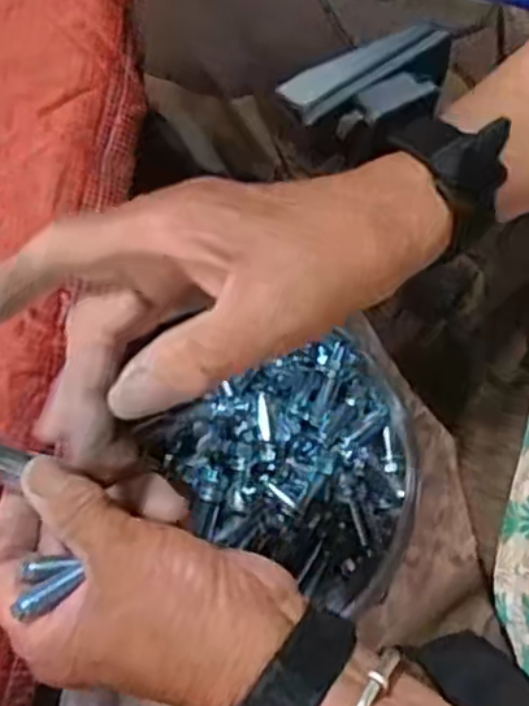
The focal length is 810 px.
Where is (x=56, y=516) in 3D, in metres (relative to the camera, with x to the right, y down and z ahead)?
(-0.077, 0.059, 0.327)

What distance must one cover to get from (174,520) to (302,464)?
247 mm

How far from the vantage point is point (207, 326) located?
25.6 cm

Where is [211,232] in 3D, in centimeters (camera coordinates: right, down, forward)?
(-1.7, -4.0, 26.2)

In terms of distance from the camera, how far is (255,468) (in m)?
0.561

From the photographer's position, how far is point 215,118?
0.449 metres

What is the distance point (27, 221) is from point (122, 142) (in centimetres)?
7.1

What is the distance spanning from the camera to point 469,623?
1.479ft

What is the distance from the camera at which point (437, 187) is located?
27.6cm

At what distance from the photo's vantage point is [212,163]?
0.479 m

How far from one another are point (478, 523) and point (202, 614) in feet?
0.571

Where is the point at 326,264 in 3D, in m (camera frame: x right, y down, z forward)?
(0.021, -0.030, 0.259)

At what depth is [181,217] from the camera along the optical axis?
26.5cm

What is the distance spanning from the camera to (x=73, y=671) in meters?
0.312

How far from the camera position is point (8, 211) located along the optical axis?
0.403 m

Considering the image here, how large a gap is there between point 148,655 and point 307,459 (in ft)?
0.937
